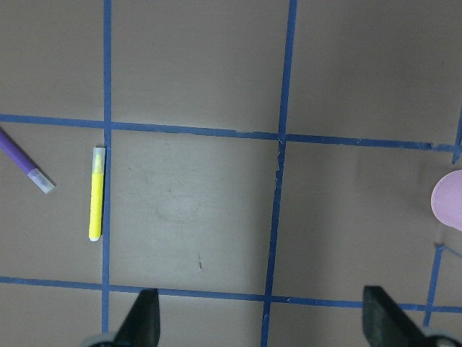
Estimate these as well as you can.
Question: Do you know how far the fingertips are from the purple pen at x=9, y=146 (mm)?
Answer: 450

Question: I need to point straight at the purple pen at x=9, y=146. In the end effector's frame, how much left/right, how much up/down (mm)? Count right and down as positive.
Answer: (-323, -62)

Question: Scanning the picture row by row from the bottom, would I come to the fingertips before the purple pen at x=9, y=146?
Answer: yes

